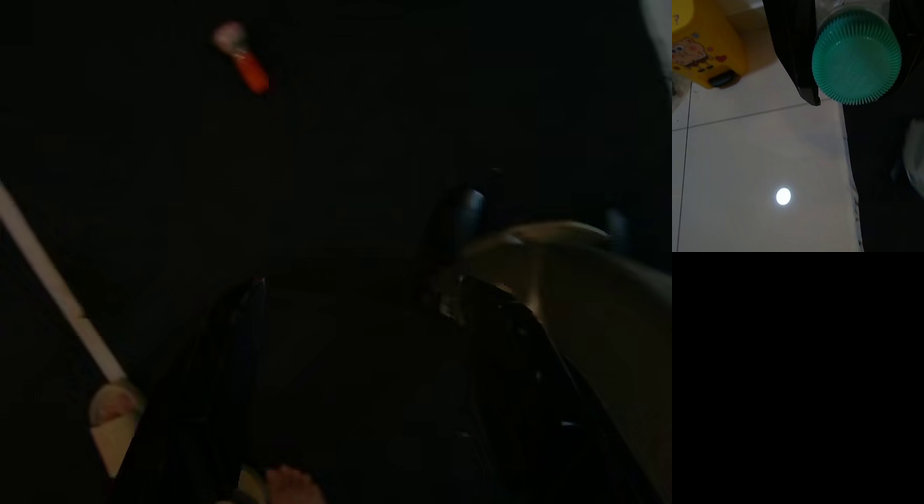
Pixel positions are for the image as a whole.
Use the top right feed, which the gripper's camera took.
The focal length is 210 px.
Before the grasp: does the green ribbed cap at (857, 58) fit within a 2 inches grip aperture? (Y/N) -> Y.
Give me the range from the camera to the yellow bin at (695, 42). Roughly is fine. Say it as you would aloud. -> Nineteen inches.
